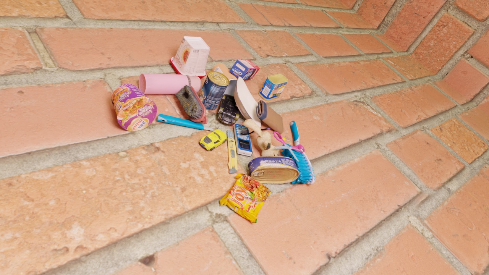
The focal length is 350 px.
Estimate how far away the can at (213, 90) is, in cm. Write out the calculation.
Edges: (222, 73), (205, 108)
Real span across the view ≈ 12.8 cm
Span in pixels = sqrt((222 - 205)^2 + (108 - 73)^2) = 39 px
Distance from the camera = focal length * real span / span in pixels = 350 * 12.8 / 39 = 114.9 cm
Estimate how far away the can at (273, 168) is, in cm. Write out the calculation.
Edges: (249, 170), (298, 170)
Real span across the view ≈ 14.5 cm
Span in pixels = 298 - 249 = 49 px
Distance from the camera = focal length * real span / span in pixels = 350 * 14.5 / 49 = 103.6 cm
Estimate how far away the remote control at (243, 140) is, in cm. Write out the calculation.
Edges: (240, 124), (245, 155)
Real span across the view ≈ 10.1 cm
Span in pixels = sqrt((245 - 240)^2 + (155 - 124)^2) = 31 px
Distance from the camera = focal length * real span / span in pixels = 350 * 10.1 / 31 = 114.0 cm
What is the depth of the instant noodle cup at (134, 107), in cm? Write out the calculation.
Edges: (132, 84), (132, 131)
Real span across the view ≈ 13.0 cm
Span in pixels = 131 - 84 = 47 px
Distance from the camera = focal length * real span / span in pixels = 350 * 13.0 / 47 = 96.8 cm
